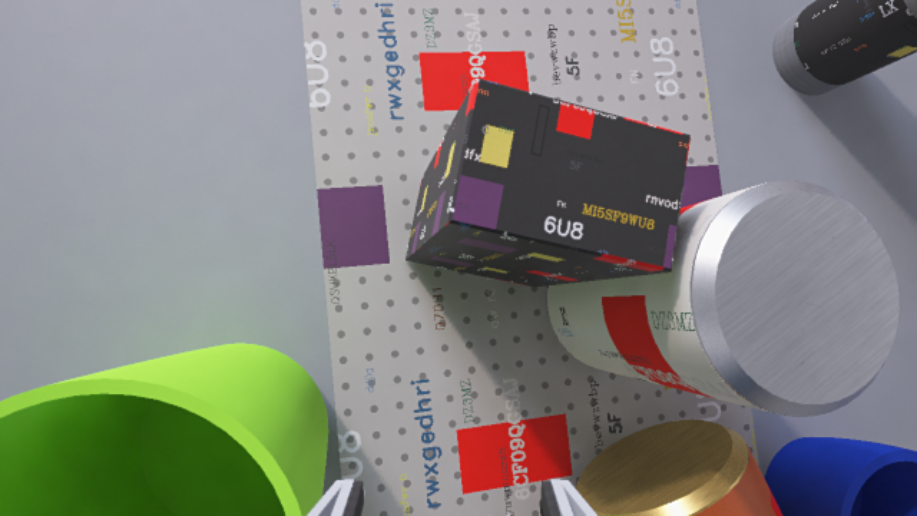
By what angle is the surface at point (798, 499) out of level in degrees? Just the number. 84
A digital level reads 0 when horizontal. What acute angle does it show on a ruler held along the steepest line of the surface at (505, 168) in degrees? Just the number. 0
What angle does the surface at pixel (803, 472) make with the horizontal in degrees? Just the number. 83
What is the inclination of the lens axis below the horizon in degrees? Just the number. 78
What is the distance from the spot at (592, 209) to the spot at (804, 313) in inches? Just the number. 2.5
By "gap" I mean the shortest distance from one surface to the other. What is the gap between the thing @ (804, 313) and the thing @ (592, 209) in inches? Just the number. 0.2
